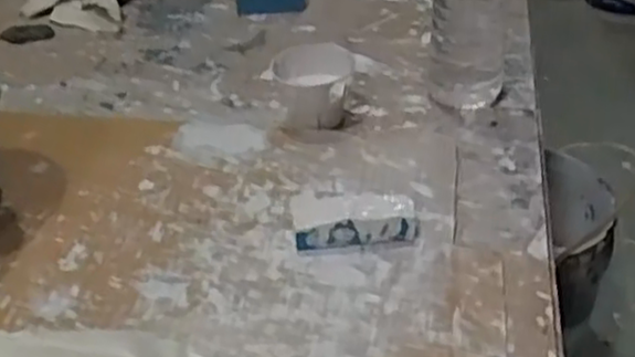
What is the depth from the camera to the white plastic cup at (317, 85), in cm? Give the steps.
Opposite edges: (312, 43), (312, 128)
Actual span parallel to the image plane ≈ 6.5 cm
Apparent span = 128 − 43 = 85 px
Focal length ≈ 800 px
Depth = focal length × actual span ÷ apparent span = 800 × 6.5 ÷ 85 = 61.2 cm
